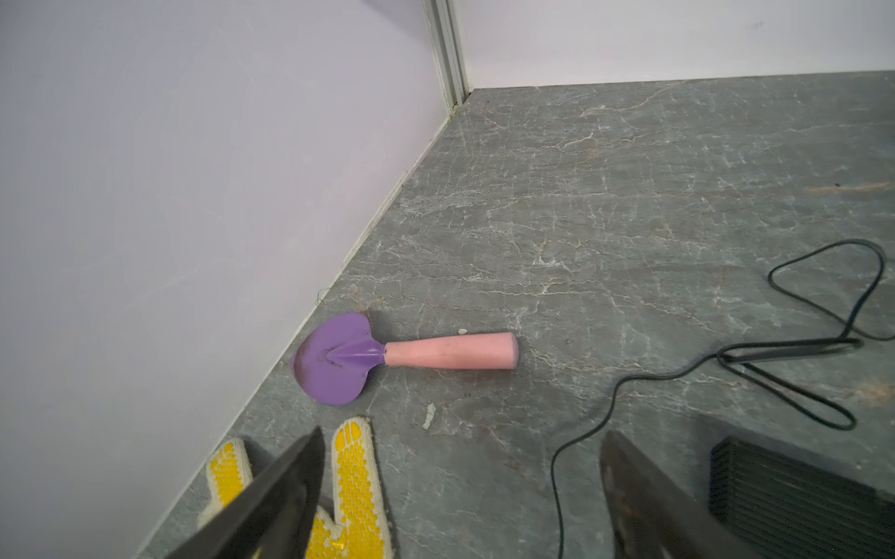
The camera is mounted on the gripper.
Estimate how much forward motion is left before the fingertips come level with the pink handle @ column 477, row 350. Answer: That'd be 12.4 centimeters.
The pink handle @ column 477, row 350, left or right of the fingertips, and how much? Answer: It's 2.0 centimeters right.
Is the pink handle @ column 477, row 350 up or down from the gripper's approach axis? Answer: Shift down.
